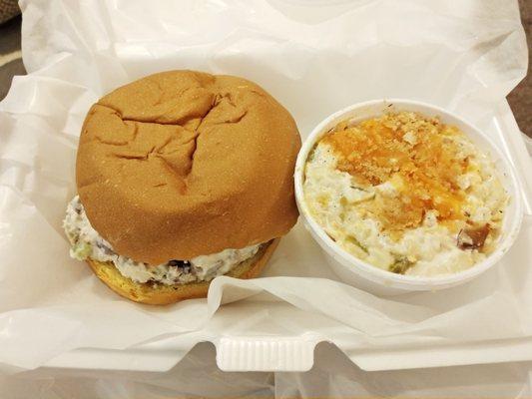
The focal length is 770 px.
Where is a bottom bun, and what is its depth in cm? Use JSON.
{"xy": [175, 290], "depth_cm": 37.1}
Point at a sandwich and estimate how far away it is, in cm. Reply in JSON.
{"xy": [183, 185], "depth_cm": 35.6}
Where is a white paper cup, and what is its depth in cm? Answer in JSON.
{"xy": [382, 276], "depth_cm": 34.3}
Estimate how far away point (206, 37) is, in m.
0.437
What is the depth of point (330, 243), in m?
0.352
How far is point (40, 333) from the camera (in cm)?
34.3
